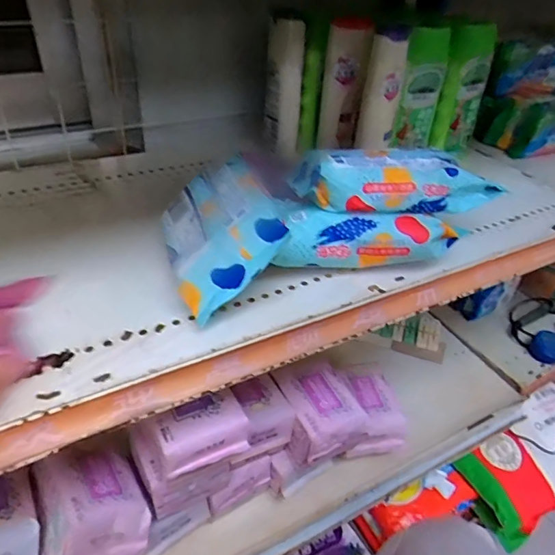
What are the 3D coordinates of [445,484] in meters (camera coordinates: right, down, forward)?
(0.296, 0.365, 0.832)

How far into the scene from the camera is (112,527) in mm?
418

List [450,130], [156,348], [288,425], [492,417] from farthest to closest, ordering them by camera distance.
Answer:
[492,417] → [450,130] → [288,425] → [156,348]

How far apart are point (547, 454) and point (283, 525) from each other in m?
0.644

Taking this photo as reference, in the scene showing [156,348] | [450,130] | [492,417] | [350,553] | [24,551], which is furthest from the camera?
[350,553]

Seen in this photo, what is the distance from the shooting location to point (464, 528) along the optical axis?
477 mm

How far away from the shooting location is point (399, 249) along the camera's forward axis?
39.5 centimetres

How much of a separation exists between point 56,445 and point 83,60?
0.444 meters

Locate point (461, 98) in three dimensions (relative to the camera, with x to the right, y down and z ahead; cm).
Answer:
(22.5, -21.8, 57.9)

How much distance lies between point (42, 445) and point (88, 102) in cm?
43.7

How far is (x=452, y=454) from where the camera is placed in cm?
63.9

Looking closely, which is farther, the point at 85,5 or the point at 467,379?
the point at 467,379

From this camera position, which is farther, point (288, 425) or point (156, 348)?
point (288, 425)

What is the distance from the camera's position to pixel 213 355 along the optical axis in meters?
0.332

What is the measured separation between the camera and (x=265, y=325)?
1.171ft

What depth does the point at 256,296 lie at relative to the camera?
1.275 feet

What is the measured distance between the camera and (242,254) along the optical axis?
330 mm

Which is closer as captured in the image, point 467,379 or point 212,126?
point 212,126

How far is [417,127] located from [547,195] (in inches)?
6.88

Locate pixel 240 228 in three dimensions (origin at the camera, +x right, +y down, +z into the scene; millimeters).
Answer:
(-26, -34, 334)

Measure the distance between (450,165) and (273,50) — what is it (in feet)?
0.816

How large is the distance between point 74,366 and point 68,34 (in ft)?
1.332

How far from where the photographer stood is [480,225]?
49.8 cm
